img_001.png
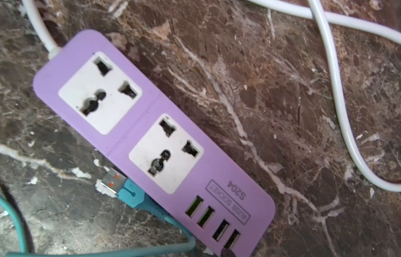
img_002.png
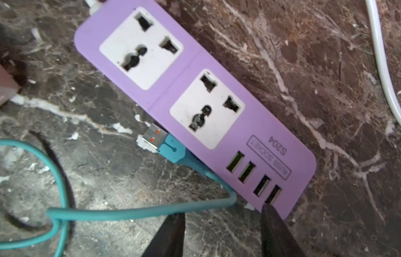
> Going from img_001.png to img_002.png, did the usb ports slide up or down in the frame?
up
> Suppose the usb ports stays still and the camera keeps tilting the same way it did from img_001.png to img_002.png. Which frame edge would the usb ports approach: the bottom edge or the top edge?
the top edge
